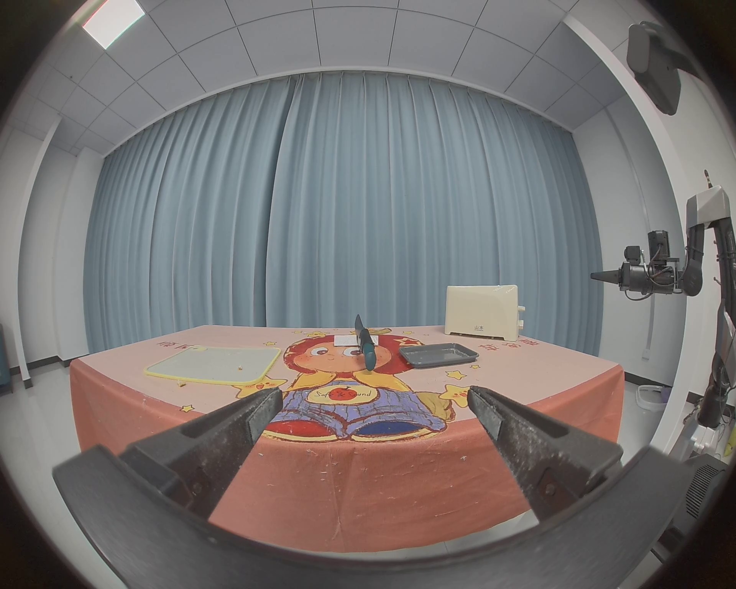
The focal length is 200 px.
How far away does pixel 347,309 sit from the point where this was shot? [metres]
~1.26 m
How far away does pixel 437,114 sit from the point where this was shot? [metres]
~1.26 m
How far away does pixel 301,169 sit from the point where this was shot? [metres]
~1.22 m
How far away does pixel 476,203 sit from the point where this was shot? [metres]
~1.28 m
